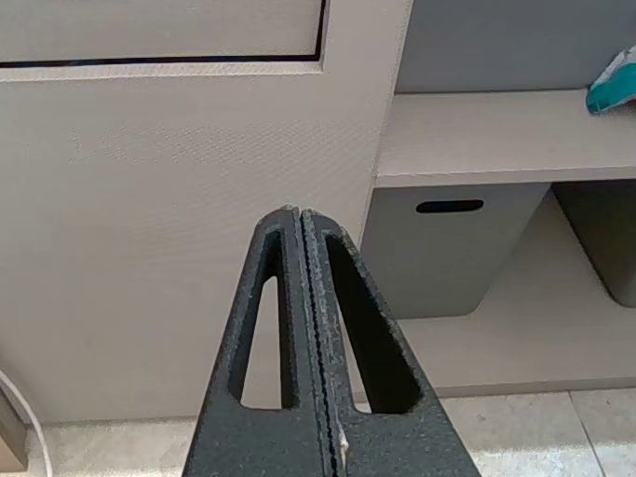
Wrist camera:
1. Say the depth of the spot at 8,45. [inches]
14.4 inches.
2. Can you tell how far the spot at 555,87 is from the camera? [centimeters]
63.9 centimeters.
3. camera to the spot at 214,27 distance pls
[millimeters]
393 millimeters.
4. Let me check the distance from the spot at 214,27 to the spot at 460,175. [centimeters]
26.7 centimeters.
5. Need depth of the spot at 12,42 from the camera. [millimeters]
366 millimeters.
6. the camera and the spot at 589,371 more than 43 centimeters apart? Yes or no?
Yes.
